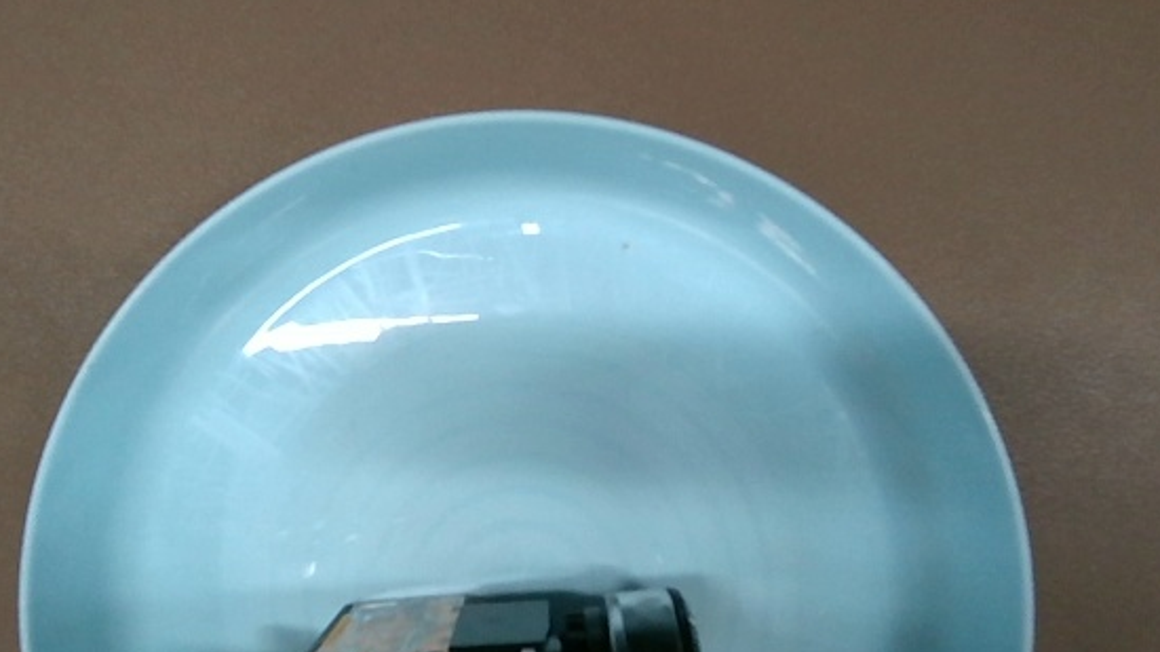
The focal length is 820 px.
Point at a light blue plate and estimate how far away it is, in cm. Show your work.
Location: (488, 351)
Edge pixels: (32, 507), (1019, 507)
Apparent span = 1019 - 32 = 987 px
Physical span ~ 18.0 cm
Distance = focal length * physical span / apparent span = 820 * 18.0 / 987 = 15.0 cm
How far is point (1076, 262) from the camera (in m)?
0.162
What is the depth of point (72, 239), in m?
0.166
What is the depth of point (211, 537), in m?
0.161
